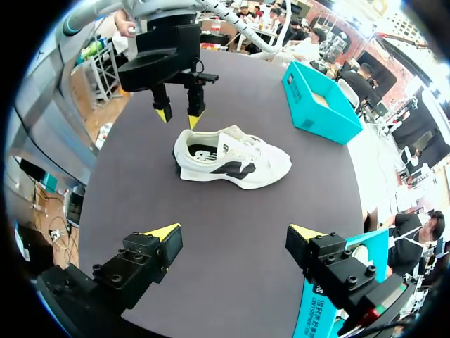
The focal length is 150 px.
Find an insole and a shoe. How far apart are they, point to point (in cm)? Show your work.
Insole: pixel (204, 153), depth: about 33.7 cm
Shoe: pixel (235, 156), depth: about 29.1 cm
Gap in the image plane: about 7.3 cm
Depth gap = 33.7 - 29.1 = 4.6 cm
Straight-line distance = sqrt(gap in the image plane^2 + depth gap^2) = sqrt(7.3^2 + 4.6^2) = 8.6 cm
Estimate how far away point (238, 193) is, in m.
0.36
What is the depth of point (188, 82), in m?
0.16
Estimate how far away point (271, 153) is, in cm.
34.9
